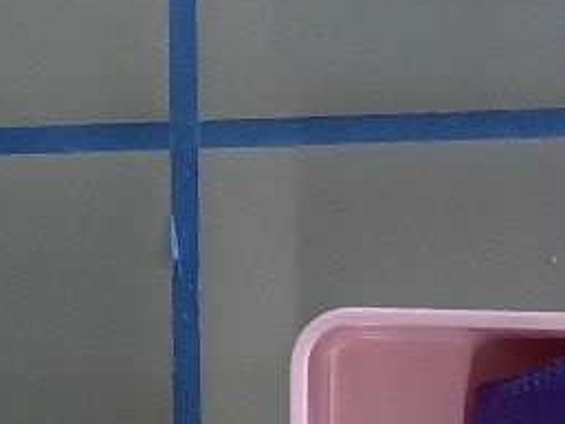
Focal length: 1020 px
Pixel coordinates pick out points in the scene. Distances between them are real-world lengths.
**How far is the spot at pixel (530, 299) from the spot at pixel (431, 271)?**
Close to 3.5 cm.

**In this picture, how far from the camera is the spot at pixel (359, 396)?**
Looks like 35.1 cm.

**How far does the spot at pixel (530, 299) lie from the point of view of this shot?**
Its depth is about 35.5 cm.

